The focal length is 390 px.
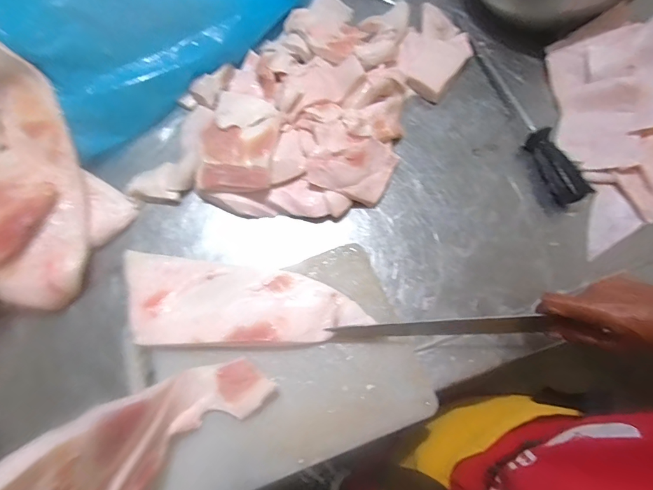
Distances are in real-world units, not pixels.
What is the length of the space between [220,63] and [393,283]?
45.4 centimetres

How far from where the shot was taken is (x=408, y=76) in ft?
2.14

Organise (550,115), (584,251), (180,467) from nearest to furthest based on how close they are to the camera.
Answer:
1. (180,467)
2. (584,251)
3. (550,115)

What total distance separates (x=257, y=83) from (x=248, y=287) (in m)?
0.34

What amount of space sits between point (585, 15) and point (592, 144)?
218 millimetres

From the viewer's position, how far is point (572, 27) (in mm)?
675

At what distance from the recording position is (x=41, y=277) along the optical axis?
0.48 metres

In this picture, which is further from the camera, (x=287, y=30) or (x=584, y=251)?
(x=287, y=30)

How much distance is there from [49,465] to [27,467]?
0.02m

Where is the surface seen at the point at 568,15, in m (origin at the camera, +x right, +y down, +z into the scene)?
(0.390, -0.373, 0.660)

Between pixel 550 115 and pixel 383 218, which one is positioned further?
pixel 550 115

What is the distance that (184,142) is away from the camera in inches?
22.75

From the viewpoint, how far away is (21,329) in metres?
0.49

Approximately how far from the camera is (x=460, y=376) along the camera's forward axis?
0.49 metres

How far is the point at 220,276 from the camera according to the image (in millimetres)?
522

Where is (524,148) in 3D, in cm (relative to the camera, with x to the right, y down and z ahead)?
(30.6, -15.0, 62.6)

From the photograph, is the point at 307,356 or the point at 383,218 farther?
the point at 383,218

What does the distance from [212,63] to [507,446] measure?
666mm

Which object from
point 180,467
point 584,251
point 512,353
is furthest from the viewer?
point 584,251

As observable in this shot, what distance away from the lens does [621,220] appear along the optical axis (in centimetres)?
57.8

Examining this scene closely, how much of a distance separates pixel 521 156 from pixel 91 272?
0.67 metres

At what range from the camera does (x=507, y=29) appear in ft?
2.35

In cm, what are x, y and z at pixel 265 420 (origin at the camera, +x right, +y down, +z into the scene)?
(-7.3, 20.7, 45.4)
